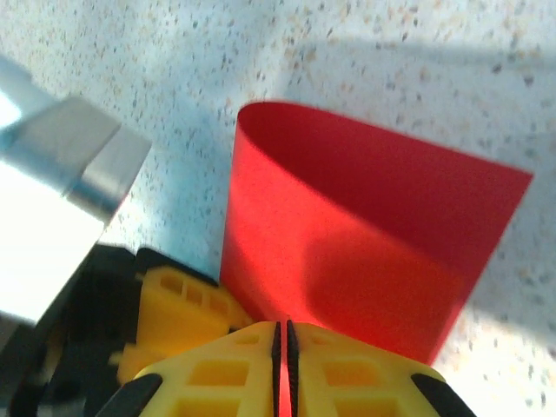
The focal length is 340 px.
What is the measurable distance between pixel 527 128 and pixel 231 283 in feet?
0.400

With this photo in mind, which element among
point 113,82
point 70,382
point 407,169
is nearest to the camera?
point 70,382

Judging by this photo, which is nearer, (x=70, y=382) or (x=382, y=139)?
(x=70, y=382)

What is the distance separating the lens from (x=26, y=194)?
0.205 ft

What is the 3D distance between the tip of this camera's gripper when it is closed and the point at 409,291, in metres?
0.046

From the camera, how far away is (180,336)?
0.138m

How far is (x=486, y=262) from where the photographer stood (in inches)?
3.85

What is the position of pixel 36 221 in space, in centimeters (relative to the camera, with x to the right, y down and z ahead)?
(-4.7, 0.2, 6.5)

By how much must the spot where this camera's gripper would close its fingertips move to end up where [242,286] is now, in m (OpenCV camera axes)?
(-0.017, -0.002, 0.055)

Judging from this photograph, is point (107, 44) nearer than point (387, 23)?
No

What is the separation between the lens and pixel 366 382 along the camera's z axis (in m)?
0.069

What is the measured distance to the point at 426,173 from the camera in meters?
0.107

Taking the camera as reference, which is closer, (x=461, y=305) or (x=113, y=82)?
(x=461, y=305)

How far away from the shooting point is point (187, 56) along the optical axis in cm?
16.7

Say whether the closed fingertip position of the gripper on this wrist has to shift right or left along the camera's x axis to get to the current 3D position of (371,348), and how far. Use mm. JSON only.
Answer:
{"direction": "right", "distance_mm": 18}

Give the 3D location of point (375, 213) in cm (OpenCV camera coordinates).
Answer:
(3.3, 0.0, 11.6)

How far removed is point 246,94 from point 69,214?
0.326 ft

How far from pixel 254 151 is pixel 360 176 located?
40mm

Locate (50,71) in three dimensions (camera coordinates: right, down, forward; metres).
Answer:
(-0.179, -0.110, 0.263)

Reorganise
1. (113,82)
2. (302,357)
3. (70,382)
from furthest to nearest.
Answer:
1. (113,82)
2. (70,382)
3. (302,357)

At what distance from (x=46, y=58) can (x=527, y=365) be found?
346 millimetres

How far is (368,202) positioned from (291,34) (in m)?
0.072

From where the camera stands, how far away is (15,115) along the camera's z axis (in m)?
0.066

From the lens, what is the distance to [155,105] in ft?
0.611

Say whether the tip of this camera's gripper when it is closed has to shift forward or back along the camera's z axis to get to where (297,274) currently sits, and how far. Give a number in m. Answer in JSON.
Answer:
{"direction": "forward", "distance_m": 0.044}

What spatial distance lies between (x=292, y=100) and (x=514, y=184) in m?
0.081

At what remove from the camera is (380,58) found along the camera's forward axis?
0.112 meters
